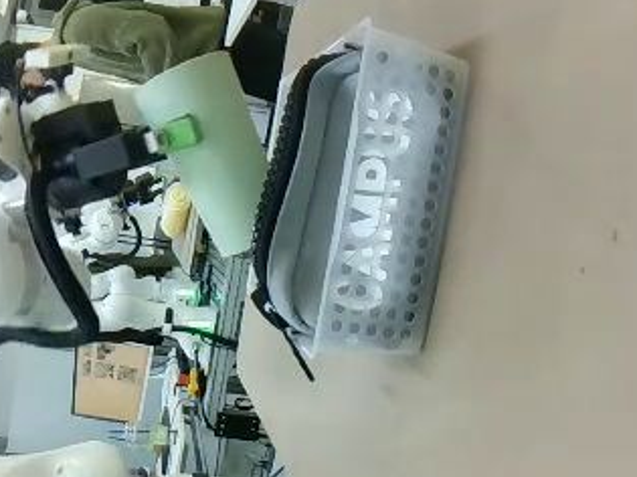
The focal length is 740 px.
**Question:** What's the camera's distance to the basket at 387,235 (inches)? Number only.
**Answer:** 18.1

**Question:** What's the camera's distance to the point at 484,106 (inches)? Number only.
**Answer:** 19.5

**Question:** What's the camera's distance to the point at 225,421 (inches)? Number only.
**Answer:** 87.1

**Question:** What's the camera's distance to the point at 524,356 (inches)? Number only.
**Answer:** 16.0

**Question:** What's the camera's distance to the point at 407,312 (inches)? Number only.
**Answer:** 18.5

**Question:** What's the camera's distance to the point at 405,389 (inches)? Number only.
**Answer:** 21.7

